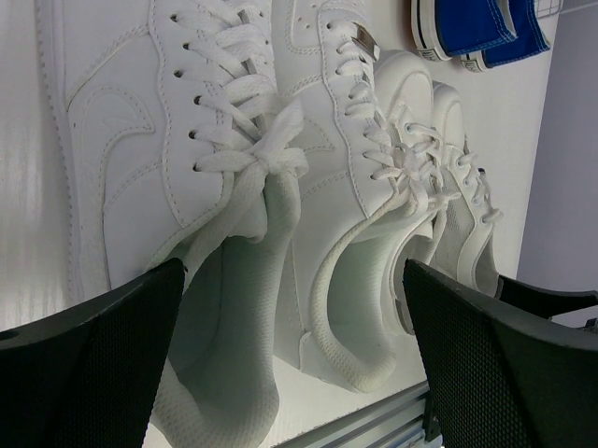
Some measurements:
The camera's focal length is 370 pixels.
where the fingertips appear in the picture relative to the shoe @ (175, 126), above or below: Below.
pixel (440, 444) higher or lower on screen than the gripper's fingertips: Lower.
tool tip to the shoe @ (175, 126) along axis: 1 inch.
